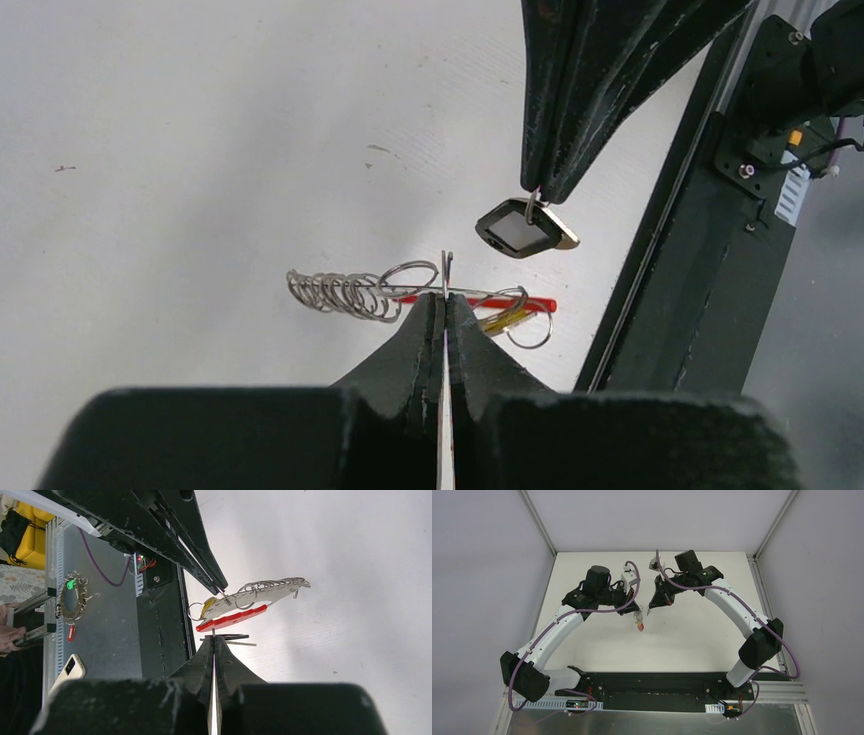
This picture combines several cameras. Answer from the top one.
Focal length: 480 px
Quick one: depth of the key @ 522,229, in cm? 15.3 centimeters
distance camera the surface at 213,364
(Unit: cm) 33.5 centimeters
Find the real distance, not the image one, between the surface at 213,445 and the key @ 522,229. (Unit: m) 0.129 meters
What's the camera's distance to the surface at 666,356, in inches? 16.4 inches
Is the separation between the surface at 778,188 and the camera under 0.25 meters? no
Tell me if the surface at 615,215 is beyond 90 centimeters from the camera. no
